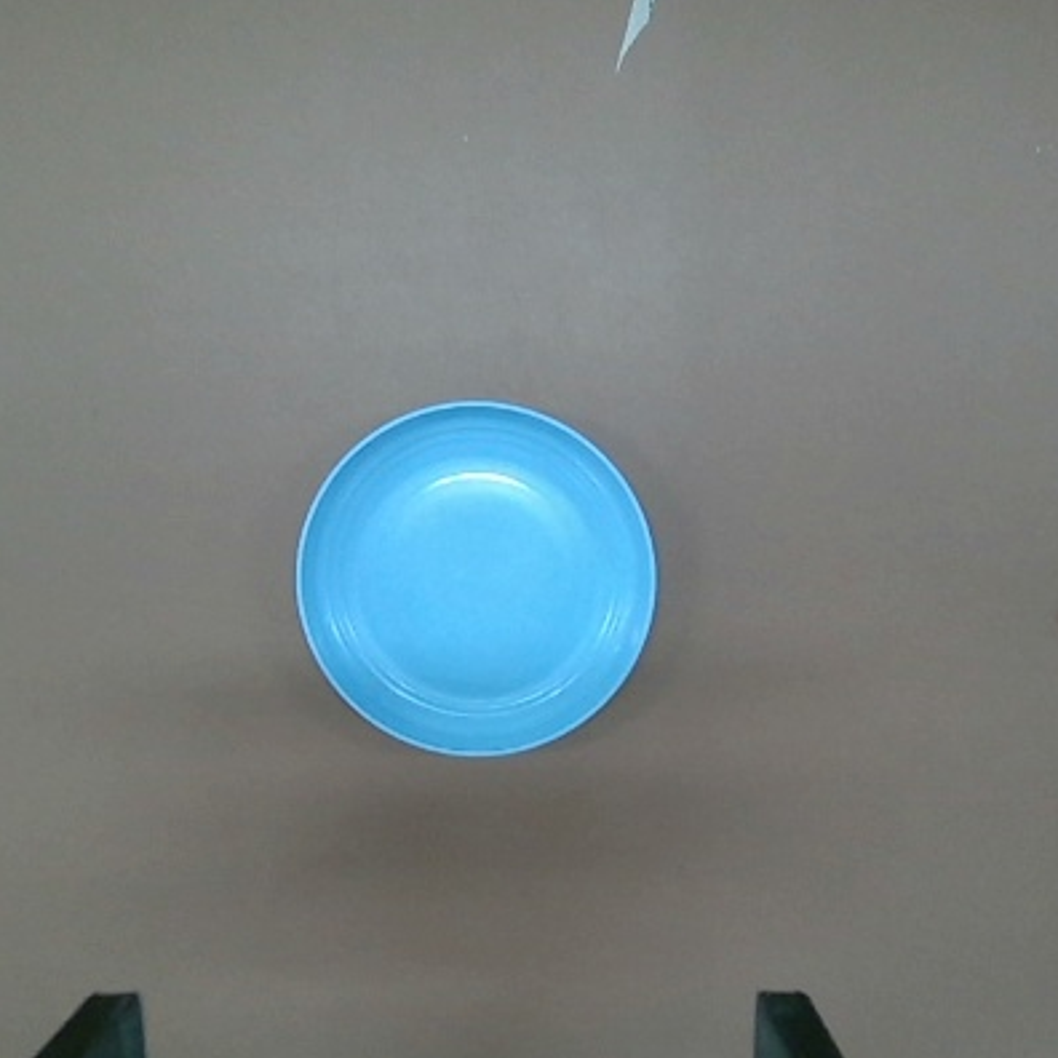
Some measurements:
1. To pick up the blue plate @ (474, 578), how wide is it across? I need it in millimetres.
around 198 mm
